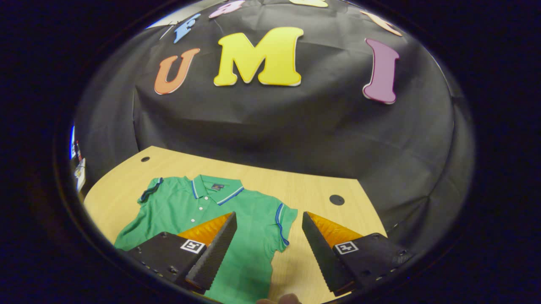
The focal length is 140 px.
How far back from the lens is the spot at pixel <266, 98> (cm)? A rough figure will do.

Approx. 43 cm.

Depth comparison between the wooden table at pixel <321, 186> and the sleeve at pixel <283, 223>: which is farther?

The wooden table.

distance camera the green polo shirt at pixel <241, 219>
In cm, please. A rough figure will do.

Approx. 28 cm.

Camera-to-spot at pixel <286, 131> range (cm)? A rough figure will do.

Approx. 48 cm.

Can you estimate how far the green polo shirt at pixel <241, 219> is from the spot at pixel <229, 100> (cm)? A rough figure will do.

Approx. 46 cm.

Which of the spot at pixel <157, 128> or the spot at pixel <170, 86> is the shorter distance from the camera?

The spot at pixel <170, 86>.

